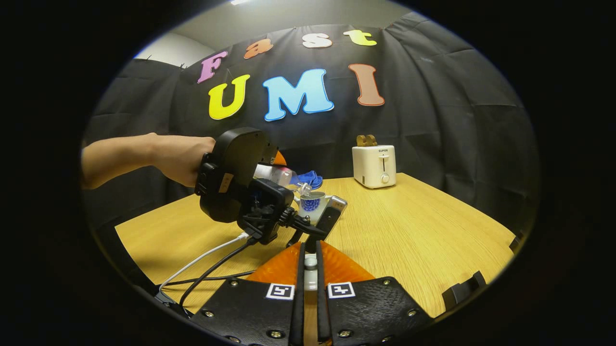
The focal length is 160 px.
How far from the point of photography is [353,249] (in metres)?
0.218

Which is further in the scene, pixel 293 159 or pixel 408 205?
pixel 293 159

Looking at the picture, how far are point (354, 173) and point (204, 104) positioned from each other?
39.05 inches

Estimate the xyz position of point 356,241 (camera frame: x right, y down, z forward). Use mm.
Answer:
(83, 129, 239)

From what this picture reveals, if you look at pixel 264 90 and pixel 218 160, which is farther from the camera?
pixel 264 90

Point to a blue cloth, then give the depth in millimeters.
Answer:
[310, 179], 673 millimeters

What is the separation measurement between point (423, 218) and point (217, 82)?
122.9cm

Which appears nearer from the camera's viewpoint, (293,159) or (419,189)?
(419,189)

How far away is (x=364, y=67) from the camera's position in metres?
0.607

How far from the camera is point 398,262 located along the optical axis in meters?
0.162

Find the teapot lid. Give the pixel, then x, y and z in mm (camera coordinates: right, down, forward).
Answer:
[310,269], at (1, 77, 94)

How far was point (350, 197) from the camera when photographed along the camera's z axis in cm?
46.5

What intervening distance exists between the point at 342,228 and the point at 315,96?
68.5 centimetres

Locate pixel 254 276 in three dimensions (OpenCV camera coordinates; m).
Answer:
(-0.036, 0.075, 0.077)

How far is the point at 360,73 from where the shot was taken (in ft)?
2.033

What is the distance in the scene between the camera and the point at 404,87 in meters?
0.599

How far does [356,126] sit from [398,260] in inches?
26.61

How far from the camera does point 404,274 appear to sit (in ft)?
0.438

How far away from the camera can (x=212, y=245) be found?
0.249m
